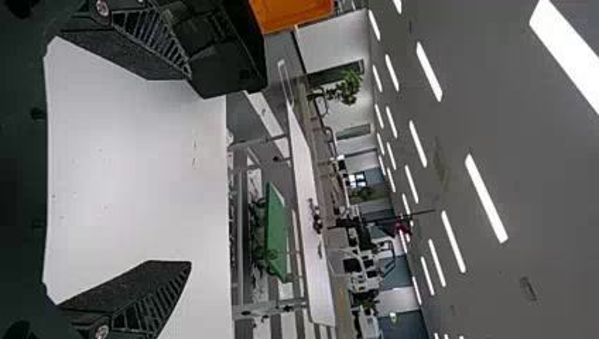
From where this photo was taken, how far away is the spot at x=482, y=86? 371.1 centimeters
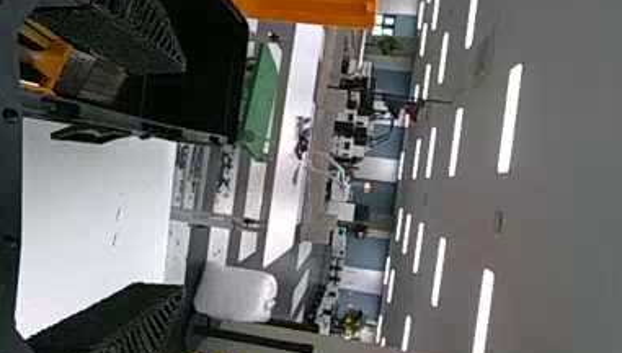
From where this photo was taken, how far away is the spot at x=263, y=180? 389.1 centimeters
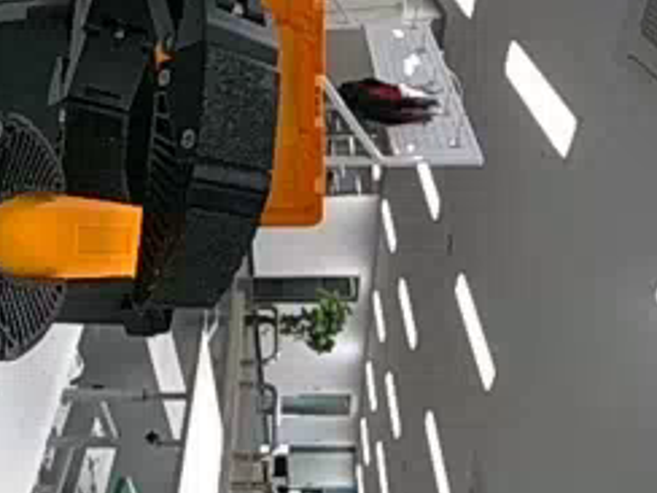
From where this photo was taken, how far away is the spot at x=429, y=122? 144.6 centimeters
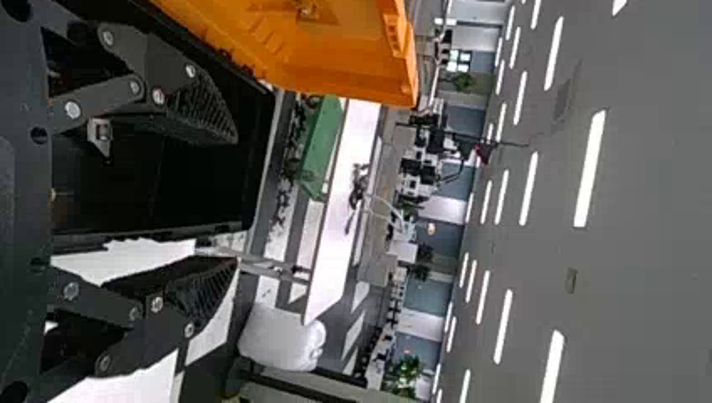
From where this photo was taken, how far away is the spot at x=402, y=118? 706.6 centimeters
